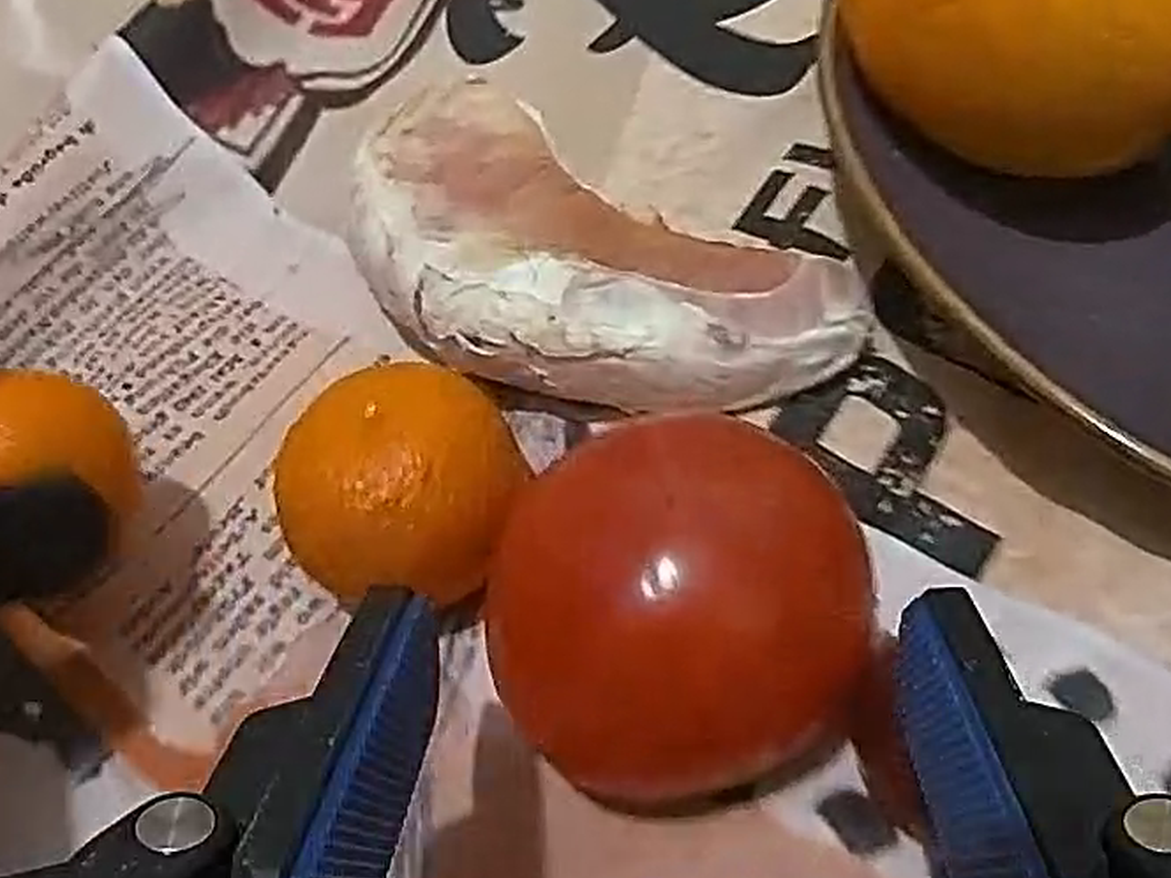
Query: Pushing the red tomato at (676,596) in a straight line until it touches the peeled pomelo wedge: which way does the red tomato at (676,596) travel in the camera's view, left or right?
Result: left
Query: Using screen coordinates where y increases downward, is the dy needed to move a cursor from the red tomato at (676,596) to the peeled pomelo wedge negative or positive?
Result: negative
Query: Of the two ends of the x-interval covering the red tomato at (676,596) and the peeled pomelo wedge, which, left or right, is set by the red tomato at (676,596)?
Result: right
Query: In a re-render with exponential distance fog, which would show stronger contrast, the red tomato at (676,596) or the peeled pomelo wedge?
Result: the red tomato
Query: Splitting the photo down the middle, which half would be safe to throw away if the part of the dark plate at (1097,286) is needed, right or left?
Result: left
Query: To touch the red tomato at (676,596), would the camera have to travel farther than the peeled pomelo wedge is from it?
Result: no
